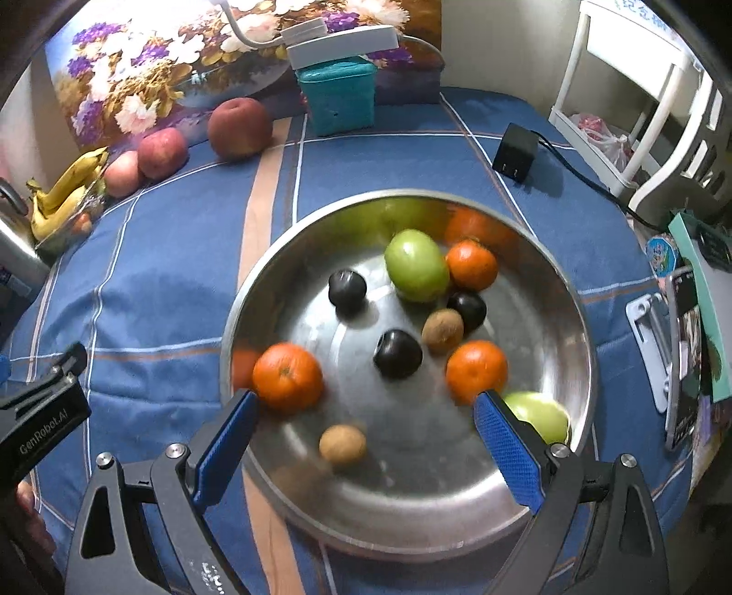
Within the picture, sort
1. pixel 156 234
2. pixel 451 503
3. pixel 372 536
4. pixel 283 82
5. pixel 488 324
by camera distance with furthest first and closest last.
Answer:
1. pixel 283 82
2. pixel 156 234
3. pixel 488 324
4. pixel 451 503
5. pixel 372 536

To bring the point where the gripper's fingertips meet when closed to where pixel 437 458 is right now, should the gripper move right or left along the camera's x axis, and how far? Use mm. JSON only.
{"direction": "right", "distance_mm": 44}

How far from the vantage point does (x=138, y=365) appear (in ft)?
0.593

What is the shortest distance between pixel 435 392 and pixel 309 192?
7.68 inches

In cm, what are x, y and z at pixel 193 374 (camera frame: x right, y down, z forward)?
(-12.7, 4.4, 17.8)

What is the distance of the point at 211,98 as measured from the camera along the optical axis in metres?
0.255

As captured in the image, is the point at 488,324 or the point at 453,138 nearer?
the point at 488,324

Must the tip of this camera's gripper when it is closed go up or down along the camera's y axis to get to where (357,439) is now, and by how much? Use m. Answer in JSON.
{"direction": "down", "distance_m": 0.031}

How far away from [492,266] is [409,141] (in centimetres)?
19.1

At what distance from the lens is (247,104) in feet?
0.742

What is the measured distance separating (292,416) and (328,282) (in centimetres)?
9.6

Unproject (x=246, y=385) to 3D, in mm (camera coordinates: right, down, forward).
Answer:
(-70, 42, 153)

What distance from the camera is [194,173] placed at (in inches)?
10.65

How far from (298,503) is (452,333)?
13.1 centimetres

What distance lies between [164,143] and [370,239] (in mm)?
311

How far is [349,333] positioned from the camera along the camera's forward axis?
187mm

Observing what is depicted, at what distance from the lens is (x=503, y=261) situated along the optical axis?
19.0 centimetres

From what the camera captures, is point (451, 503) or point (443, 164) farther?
point (443, 164)

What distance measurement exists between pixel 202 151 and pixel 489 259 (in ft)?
1.263

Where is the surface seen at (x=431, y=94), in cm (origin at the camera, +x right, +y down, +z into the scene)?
(9.3, -31.0, 29.6)

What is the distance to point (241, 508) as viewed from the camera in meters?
0.141

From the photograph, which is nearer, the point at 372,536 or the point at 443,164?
the point at 372,536

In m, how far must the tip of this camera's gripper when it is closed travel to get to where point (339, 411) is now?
0.048

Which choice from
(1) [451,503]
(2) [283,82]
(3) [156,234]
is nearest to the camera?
(1) [451,503]

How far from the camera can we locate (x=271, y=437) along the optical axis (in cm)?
14.7

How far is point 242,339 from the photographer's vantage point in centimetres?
15.9

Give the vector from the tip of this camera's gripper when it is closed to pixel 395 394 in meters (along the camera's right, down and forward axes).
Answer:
(0.018, 0.014, 0.041)
